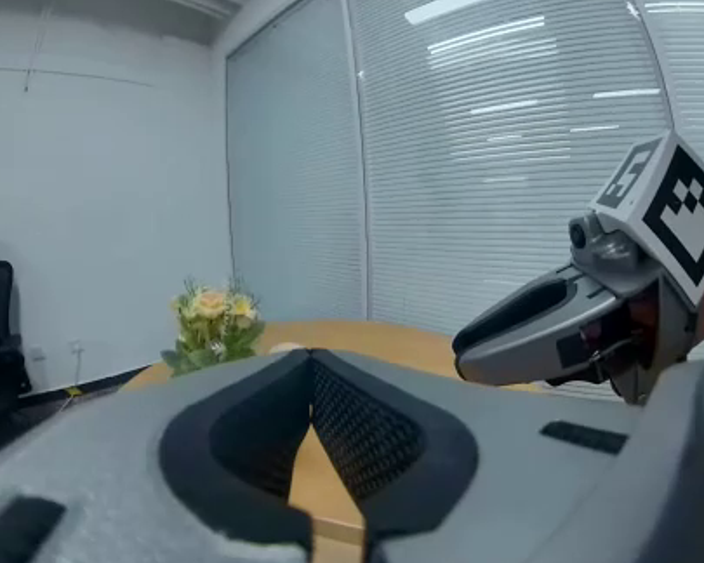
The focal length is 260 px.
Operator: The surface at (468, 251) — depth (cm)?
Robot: Looks like 90.1 cm.
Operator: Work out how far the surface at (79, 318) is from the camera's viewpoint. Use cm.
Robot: I'd say 115.5 cm.
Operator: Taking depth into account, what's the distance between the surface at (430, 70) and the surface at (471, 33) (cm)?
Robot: Around 20.8 cm.
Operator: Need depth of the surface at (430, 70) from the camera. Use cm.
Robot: Roughly 77.4 cm from the viewpoint.
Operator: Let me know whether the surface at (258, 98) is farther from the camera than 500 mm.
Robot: Yes
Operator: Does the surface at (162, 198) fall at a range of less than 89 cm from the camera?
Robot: No
